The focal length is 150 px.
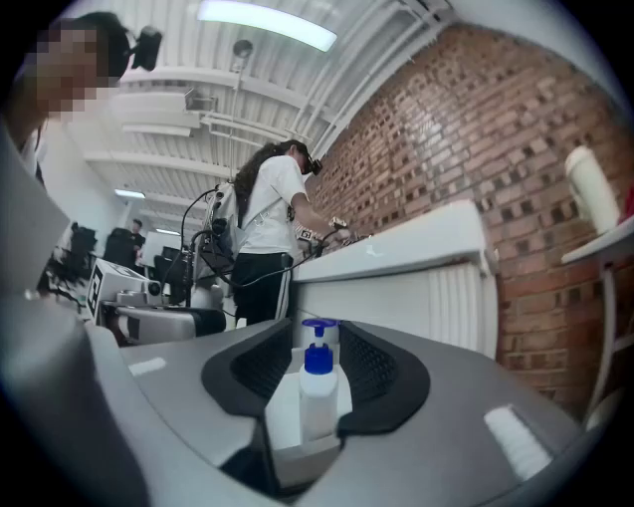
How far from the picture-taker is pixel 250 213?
1.706ft

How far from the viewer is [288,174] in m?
0.53

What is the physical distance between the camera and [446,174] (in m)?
0.49

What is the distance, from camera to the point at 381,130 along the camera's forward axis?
0.86m

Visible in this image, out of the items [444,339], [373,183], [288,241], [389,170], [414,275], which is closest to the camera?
[444,339]

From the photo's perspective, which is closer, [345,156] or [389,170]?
[389,170]

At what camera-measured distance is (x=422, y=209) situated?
595 mm

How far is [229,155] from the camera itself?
7.115 ft

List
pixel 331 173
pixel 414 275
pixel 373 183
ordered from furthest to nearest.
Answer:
pixel 331 173 > pixel 373 183 > pixel 414 275

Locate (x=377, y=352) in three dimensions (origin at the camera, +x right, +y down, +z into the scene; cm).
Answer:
(3.1, 5.0, 6.5)

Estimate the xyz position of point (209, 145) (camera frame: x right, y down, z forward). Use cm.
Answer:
(-181.3, -180.5, 188.4)

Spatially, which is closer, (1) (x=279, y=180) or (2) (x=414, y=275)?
(2) (x=414, y=275)

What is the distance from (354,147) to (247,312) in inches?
56.80

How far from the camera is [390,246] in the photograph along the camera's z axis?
0.18 metres

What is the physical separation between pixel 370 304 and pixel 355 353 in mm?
170

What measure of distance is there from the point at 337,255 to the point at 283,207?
36.2 cm

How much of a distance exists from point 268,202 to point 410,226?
50.0 cm

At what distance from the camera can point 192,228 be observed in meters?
3.65

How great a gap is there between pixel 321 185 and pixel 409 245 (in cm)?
168.8

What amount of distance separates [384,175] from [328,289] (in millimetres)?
831

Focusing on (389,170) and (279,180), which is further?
(389,170)

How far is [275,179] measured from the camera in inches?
21.07

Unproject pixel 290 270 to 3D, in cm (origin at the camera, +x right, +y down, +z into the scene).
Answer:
(-8.5, 5.4, 46.8)
